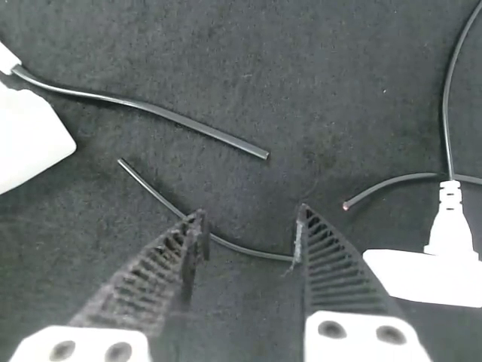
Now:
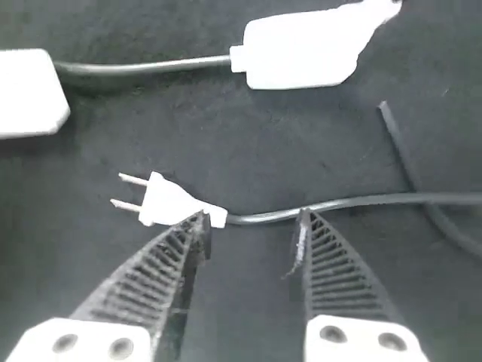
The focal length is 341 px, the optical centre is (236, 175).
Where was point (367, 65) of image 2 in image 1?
[101, 124]
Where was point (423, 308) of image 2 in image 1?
[246, 335]
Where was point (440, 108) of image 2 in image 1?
[189, 139]
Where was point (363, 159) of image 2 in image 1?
[133, 216]
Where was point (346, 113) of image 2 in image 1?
[98, 178]
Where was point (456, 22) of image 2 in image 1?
[173, 49]
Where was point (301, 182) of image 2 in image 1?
[79, 264]
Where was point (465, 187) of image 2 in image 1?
[241, 203]
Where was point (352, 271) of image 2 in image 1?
on the gripper
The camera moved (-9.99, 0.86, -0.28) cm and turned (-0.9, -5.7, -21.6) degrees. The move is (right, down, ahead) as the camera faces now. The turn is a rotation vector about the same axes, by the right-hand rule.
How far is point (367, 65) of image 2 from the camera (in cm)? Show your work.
Match in image 1: (101, 124)
Lens distortion: small
Corrected for the turn = (101, 124) rotated by (0.9, 5.7, 21.6) degrees = (166, 82)
Parallax in x = 166 - 367 = -201 px
Pixels from centre = 166 - 236 = -70 px
Depth = (focal length * move right - pixels from centre * move ahead) / parallax = (341 * (-9.99) - (-70) * (-0.28)) / (-201) = (-3406.59 - 19.6) / (-201) = -3426.19 / (-201) = 17.0 cm
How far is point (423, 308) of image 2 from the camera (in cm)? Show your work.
Match in image 1: (246, 335)
Lens distortion: small
Corrected for the turn = (246, 335) rotated by (0.9, 5.7, 21.6) degrees = (221, 327)
Parallax in x = 221 - 423 = -202 px
Pixels from centre = 221 - 236 = -15 px
Depth = (focal length * move right - pixels from centre * move ahead) / parallax = (341 * (-9.99) - (-15) * (-0.28)) / (-202) = (-3406.59 - 4.2) / (-202) = -3410.79 / (-202) = 16.9 cm
